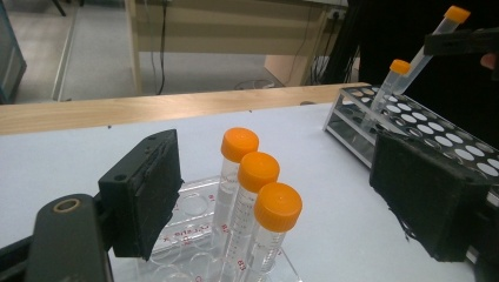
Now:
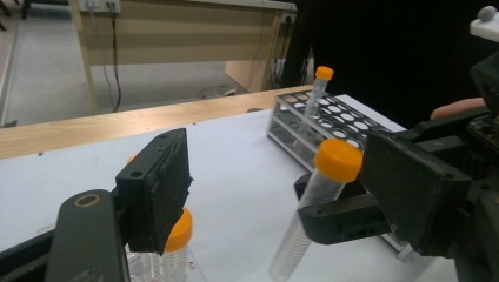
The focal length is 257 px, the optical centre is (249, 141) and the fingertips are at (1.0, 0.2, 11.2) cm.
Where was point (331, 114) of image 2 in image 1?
[401, 112]
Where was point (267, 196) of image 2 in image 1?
[328, 191]
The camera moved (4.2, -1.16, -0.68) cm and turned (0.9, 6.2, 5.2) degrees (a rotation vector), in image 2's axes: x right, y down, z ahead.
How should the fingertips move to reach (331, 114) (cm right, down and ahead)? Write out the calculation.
Match in image 1: (401, 112)
Lens distortion: small
With the camera's turn undone = (401, 112) rotated by (-0.9, -6.2, -5.2) degrees = (363, 106)
Parallax in x = 363 − 331 = 32 px
Pixels from centre = 363 − 249 = 114 px
Depth = (focal length × move right − pixels from centre × move ahead) ÷ parallax = (257 × 4.2 − 114 × (-0.68)) ÷ 32 = (1079.4 − (-77.52)) ÷ 32 = 1156.92 ÷ 32 = 36.2 cm
Right of the camera = (x − centre x) × depth ÷ focal length = (331 − 249) × 36.2 ÷ 257 = 11.6 cm
Down from the camera = (y − centre y) × depth ÷ focal length = (114 − 141) × 36.2 ÷ 257 = -3.8 cm
From the fingertips = (right, down, depth) − fingertips = (11.6, -3.8, 36.2) − (1.0, 0.2, 11.2) = (10.6, -4.0, 25.0) cm
Would the fingertips close on that exact spot? no
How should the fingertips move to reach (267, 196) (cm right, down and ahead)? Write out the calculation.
Match in image 1: (328, 191)
Lens distortion: small
With the camera's turn undone = (328, 191) rotated by (-0.9, -6.2, -5.2) degrees = (303, 188)
Parallax in x = 303 − 267 = 36 px
Pixels from centre = 303 − 249 = 54 px
Depth = (focal length × move right − pixels from centre × move ahead) ÷ parallax = (257 × 4.2 − 54 × (-0.68)) ÷ 36 = (1079.4 − (-36.72)) ÷ 36 = 1116.12 ÷ 36 = 31.0 cm
Right of the camera ≈ 2.3 cm
Down from the camera ≈ 6.8 cm
From the fingertips = (right, down, depth) − fingertips = (2.3, 6.8, 31.0) − (1.0, 0.2, 11.2) = (1.3, 6.6, 19.8) cm
Would the fingertips close on that exact spot? no
